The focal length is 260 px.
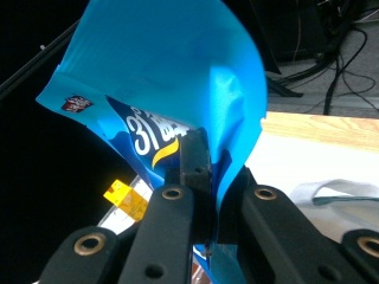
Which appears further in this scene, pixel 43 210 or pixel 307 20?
pixel 307 20

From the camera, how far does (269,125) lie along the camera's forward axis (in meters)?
0.569

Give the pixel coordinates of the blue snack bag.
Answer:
[165, 89]

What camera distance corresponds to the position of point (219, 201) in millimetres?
81

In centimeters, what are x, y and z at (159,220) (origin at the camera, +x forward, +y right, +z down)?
(6.3, -0.7, 1.9)

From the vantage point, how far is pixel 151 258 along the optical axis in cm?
5.2

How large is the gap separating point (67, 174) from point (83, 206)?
0.199m

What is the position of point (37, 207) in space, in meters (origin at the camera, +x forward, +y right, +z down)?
(1.159, -0.709, 0.306)

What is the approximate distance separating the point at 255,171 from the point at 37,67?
100.0cm

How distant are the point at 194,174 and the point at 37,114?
1.197 metres

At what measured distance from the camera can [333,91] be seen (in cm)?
138.8

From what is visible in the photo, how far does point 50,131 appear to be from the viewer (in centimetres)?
112.3

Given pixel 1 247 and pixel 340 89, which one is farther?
pixel 340 89

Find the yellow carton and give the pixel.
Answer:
(126, 198)

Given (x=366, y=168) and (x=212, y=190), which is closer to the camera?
(x=212, y=190)

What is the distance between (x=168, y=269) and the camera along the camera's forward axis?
49mm

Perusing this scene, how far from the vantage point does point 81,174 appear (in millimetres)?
1246

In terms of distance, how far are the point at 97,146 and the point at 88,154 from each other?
6.1cm

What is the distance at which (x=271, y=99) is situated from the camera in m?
1.628
